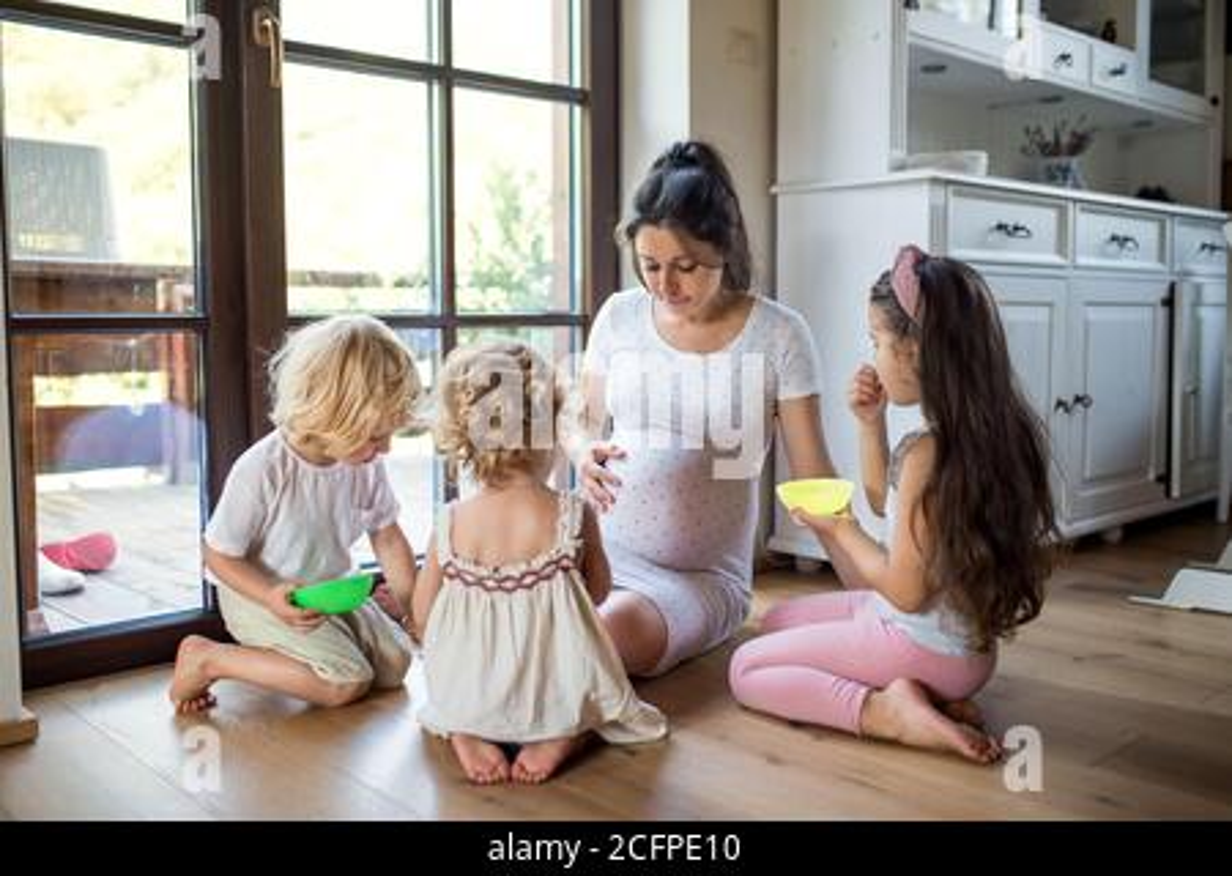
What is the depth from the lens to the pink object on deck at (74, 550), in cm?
180.2
